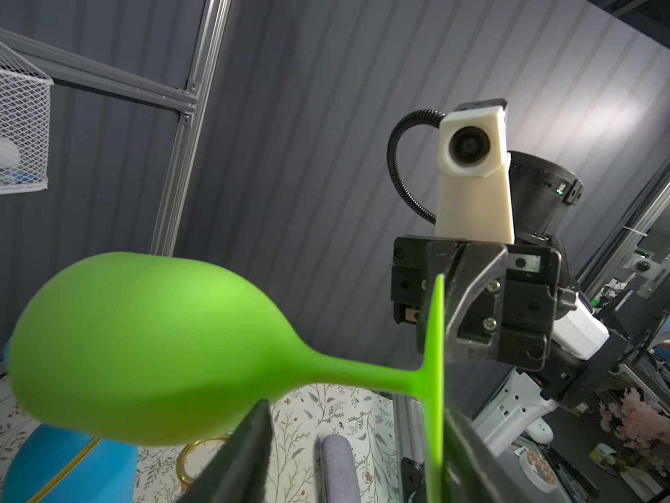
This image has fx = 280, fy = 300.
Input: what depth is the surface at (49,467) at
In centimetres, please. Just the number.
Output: 20.6
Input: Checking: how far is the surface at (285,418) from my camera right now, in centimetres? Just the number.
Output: 59.5
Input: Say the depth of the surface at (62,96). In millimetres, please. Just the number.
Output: 424
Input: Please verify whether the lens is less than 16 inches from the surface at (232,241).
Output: Nope.
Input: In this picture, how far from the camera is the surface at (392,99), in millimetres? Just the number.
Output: 611
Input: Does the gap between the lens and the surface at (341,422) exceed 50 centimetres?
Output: Yep.
